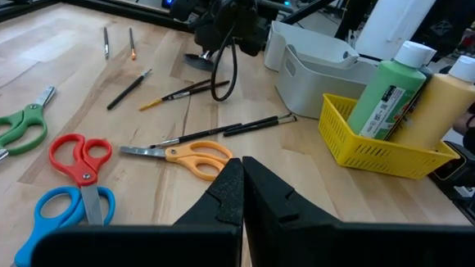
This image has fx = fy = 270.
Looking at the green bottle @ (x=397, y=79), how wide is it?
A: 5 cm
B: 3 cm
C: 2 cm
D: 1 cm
A
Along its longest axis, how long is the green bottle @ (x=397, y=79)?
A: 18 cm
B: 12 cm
B
